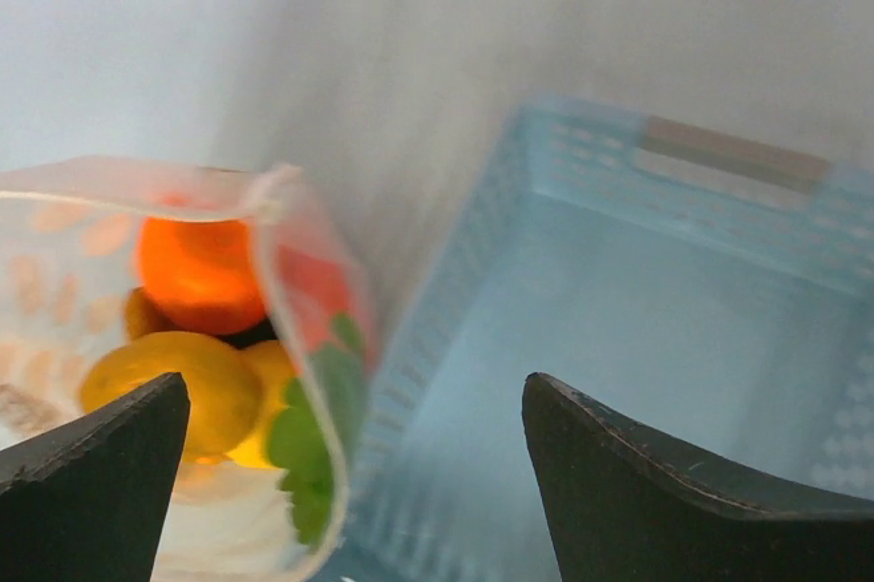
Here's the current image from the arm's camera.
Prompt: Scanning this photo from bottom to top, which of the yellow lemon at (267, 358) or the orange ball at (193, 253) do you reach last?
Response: The orange ball

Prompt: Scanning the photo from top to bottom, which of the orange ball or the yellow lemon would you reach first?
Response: The orange ball

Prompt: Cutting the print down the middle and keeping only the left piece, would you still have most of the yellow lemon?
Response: Yes

